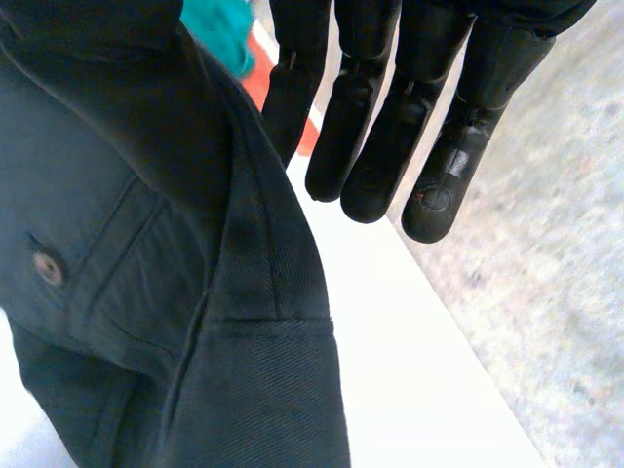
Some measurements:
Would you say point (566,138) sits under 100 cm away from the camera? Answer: yes
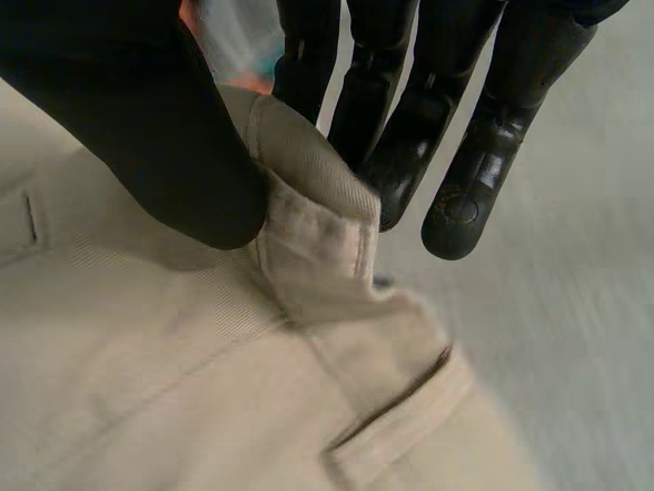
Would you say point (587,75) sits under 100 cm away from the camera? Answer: yes
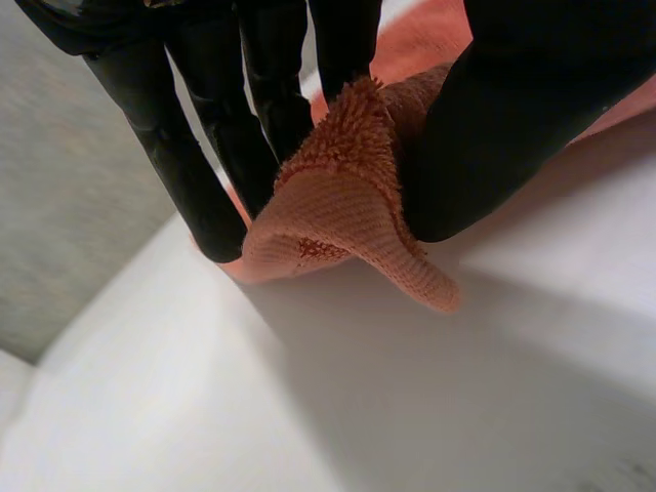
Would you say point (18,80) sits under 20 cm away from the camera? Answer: no
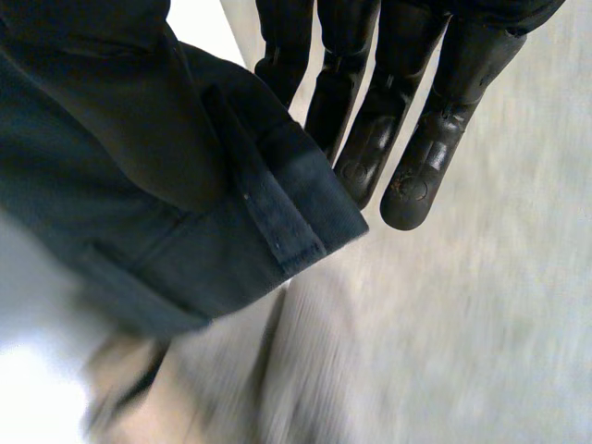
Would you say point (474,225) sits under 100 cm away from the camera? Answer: yes
